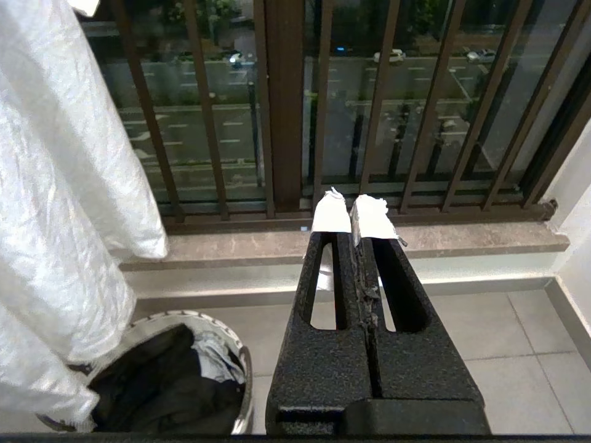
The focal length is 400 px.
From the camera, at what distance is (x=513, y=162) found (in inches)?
42.26

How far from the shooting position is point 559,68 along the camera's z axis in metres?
0.874

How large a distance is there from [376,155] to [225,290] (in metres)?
0.649

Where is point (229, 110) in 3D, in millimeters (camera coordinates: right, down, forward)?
(-152, -261, 939)

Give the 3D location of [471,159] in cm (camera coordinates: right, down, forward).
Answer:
(48.7, -17.3, 106.6)

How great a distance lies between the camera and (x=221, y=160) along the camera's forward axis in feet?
3.459

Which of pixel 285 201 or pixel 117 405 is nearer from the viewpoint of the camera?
pixel 117 405

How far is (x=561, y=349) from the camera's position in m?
1.219

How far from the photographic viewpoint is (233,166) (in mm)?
1073

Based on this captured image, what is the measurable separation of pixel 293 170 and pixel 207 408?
1.968ft

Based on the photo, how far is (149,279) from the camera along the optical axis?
4.062 ft

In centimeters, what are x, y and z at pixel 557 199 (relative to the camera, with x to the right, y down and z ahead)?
(77.5, -6.5, 112.5)

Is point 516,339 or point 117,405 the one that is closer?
point 117,405

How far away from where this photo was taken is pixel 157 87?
0.884 metres

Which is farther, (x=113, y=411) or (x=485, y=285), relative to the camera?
(x=485, y=285)

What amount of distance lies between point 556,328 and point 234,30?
4.332ft

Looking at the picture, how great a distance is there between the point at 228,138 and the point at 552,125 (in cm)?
84.9

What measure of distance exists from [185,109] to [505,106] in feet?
2.538

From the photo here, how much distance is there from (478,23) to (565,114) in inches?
15.03

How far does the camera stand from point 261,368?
120.1 centimetres

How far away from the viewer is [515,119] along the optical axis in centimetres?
98.3
